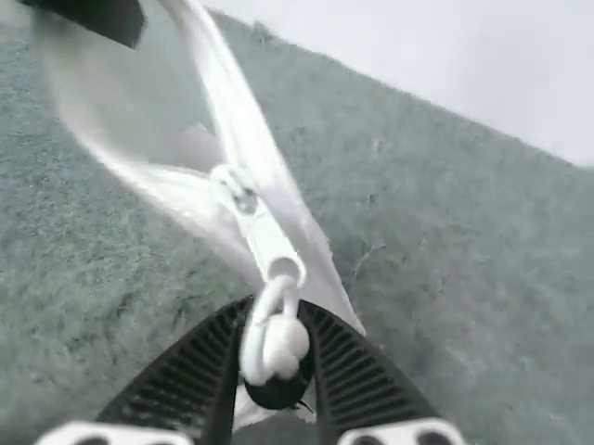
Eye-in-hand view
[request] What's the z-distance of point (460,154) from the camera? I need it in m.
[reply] 0.370 meters
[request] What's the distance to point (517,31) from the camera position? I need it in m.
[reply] 0.359 meters
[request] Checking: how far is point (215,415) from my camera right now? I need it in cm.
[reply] 8.3 centimeters
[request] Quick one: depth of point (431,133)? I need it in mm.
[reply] 384 millimeters
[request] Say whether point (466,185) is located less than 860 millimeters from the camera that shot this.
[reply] yes
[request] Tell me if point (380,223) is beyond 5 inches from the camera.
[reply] yes
